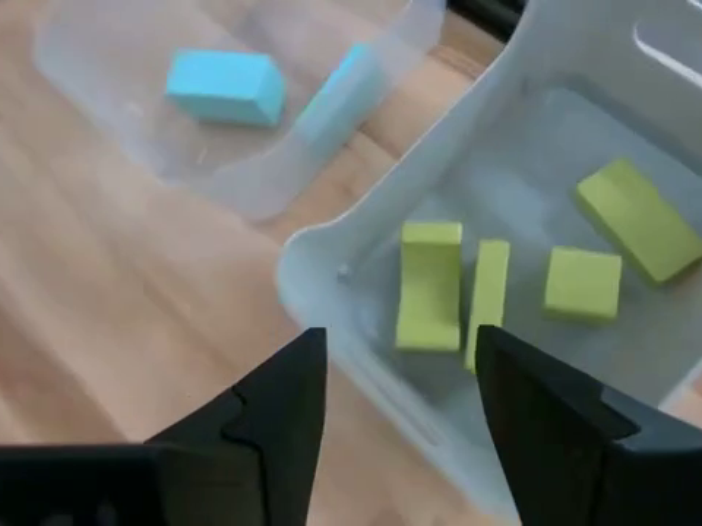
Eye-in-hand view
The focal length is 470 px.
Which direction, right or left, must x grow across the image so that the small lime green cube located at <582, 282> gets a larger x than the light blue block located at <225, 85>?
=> right
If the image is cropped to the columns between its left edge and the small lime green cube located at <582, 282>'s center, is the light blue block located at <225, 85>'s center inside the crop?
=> yes
